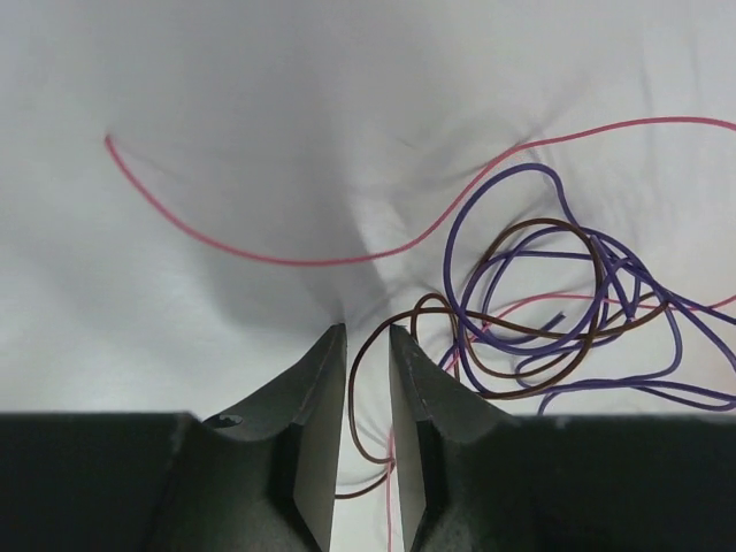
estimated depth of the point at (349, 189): 12.4 cm
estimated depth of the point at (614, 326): 17.8 cm
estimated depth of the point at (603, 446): 3.2 cm
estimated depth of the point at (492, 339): 15.8 cm
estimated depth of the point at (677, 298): 18.0 cm
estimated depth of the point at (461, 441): 4.1 cm
